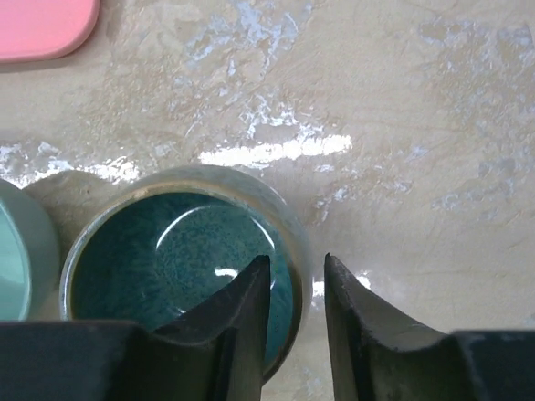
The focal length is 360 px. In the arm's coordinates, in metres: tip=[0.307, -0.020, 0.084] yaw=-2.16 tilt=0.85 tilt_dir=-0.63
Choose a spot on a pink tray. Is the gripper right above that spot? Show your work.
Pink tray: pixel (41, 26)
Going straight down, the gripper lands at: (296, 263)
Error right in the picture ≈ -0.140 m
Error up in the picture ≈ 0.125 m
Picture right, in the arm's axes = (cos(yaw), sin(yaw)) = (cos(-2.16), sin(-2.16)) = (-0.556, -0.831)
Picture up, in the arm's axes = (-sin(yaw), cos(yaw)) = (0.831, -0.556)
Move = error right × picture right + error up × picture up = -0.140 × (-0.556, -0.831) + 0.125 × (0.831, -0.556) = (0.182, 0.047) m
Target = tip + move = (0.307, -0.020) + (0.182, 0.047) = (0.489, 0.027) m
Distance to move = √(0.182² + 0.047²) = 0.188 m
Lined up (within 0.02 m)? 0.188 ≥ 0.02, so no
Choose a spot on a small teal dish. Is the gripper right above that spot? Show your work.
Small teal dish: pixel (179, 233)
Going straight down, the gripper lands at: (296, 263)
Error right in the picture ≈ -0.058 m
Error up in the picture ≈ 0.011 m
Picture right, in the arm's axes = (cos(yaw), sin(yaw)) = (cos(-2.16), sin(-2.16)) = (-0.556, -0.831)
Picture up, in the arm's axes = (-sin(yaw), cos(yaw)) = (0.831, -0.556)
Move = error right × picture right + error up × picture up = -0.058 × (-0.556, -0.831) + 0.011 × (0.831, -0.556) = (0.041, 0.042) m
Target = tip + move = (0.307, -0.020) + (0.041, 0.042) = (0.348, 0.022) m
Distance to move = √(0.041² + 0.042²) = 0.059 m
Lined up (within 0.02 m)? 0.059 ≥ 0.02, so no
